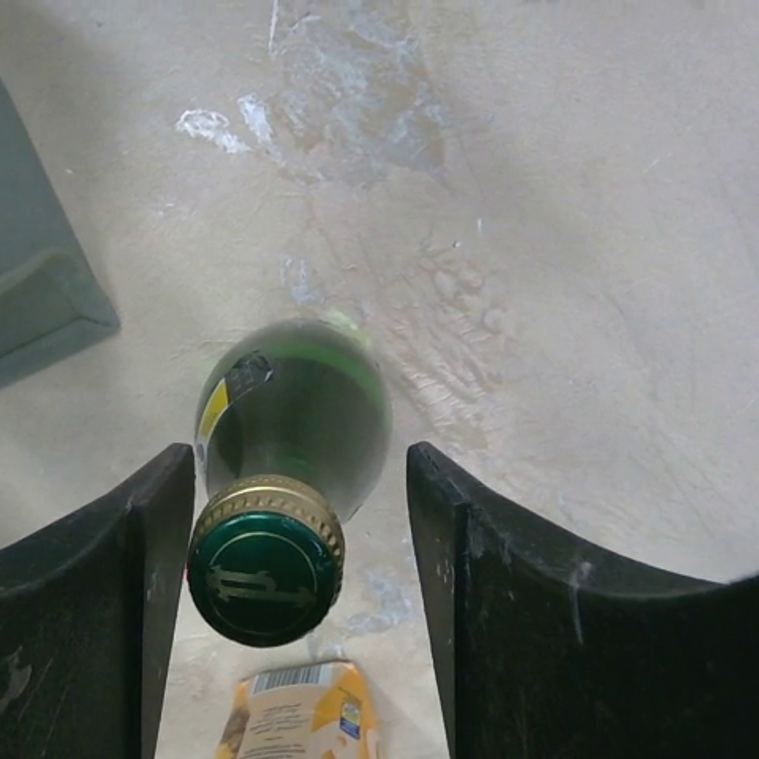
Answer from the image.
Determine whether the small packet or the green bottle is closer to the gripper's fingertip. Answer: green bottle
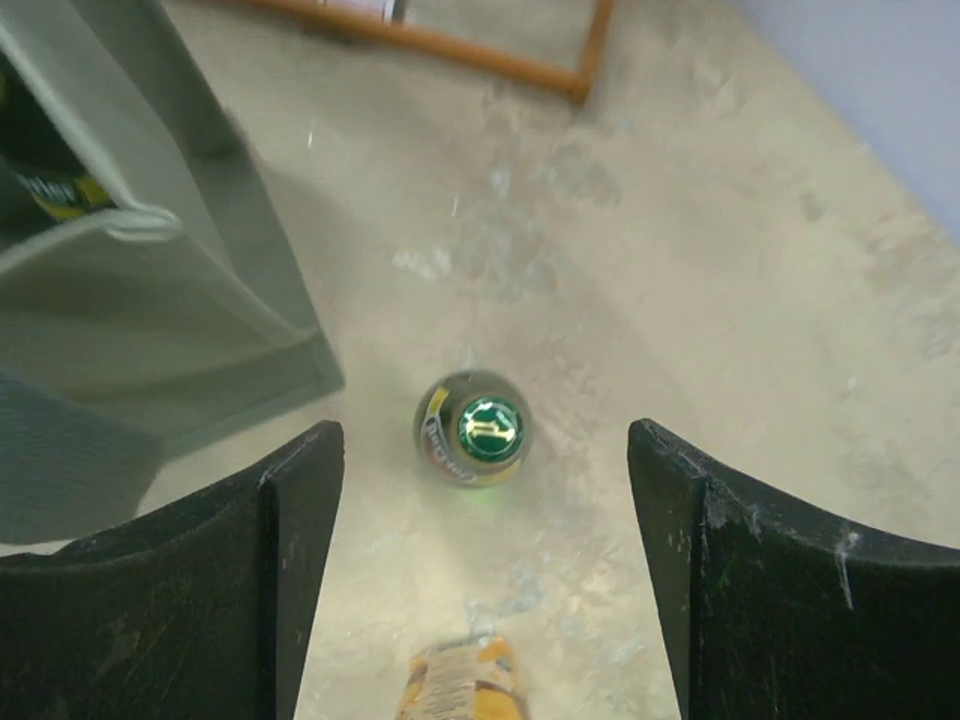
Determine whether the bottle near 471,420 or the small packet near 461,681 is closer to the gripper's fingertip. Answer: bottle
